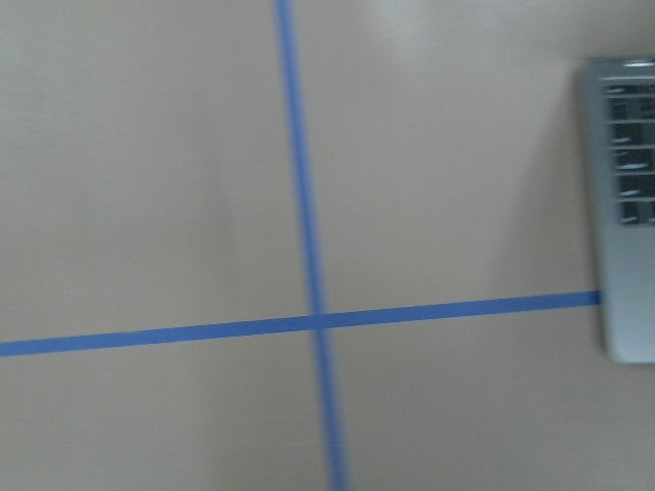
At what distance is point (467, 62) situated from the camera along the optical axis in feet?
1.148

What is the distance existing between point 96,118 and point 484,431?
0.361 meters

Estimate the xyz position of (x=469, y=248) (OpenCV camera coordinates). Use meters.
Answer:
(0.101, 0.000, 0.338)

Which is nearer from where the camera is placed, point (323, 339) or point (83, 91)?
point (323, 339)

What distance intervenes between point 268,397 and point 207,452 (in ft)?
0.189

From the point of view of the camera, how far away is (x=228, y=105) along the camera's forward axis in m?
0.354

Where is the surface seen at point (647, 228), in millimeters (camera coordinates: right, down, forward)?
(221, -13, 327)

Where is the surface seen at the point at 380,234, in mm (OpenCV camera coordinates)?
(38, -9, 341)

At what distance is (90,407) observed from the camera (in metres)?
0.339

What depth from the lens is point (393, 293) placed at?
337 mm

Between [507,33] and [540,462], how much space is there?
0.307 metres

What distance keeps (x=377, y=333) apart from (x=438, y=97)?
17.8 cm

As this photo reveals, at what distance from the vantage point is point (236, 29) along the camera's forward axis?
35.9cm

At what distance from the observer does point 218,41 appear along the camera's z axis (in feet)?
1.177

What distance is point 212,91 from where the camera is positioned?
355 millimetres

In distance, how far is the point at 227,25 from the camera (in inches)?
14.16

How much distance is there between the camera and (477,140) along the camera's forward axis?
34.4 cm

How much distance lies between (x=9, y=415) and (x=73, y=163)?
189mm

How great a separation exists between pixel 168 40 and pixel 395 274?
24.6 cm

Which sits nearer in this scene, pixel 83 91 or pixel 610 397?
pixel 610 397
